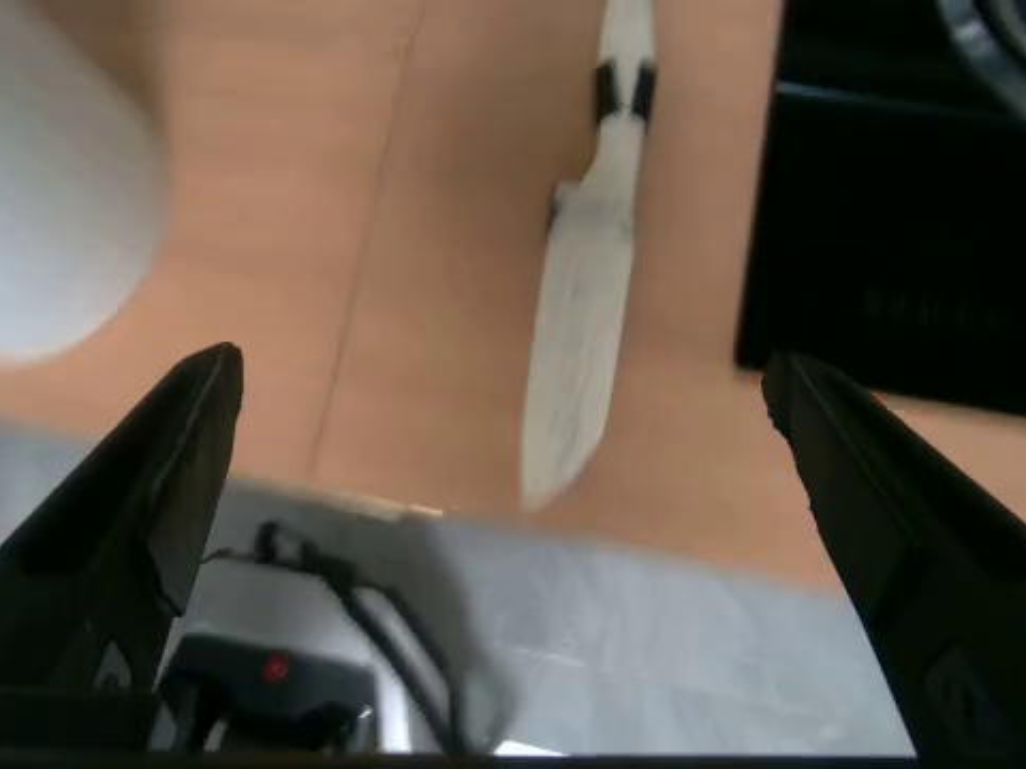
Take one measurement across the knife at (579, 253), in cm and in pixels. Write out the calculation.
True span ~ 4.4 cm
Opposite edges: (548, 249), (632, 261)
Span in pixels = sqrt((632 - 548)**2 + (261 - 249)**2) = 85 px
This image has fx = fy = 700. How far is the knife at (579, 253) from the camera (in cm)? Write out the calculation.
Distance = focal length * true span / span in pixels = 700 * 4.4 / 85 = 36.2 cm
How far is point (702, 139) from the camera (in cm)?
37.6
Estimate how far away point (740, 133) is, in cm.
37.5
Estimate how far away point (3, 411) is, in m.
0.386
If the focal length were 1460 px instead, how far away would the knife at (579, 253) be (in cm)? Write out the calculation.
Distance = focal length * true span / span in pixels = 1460 * 4.4 / 85 = 75.6 cm
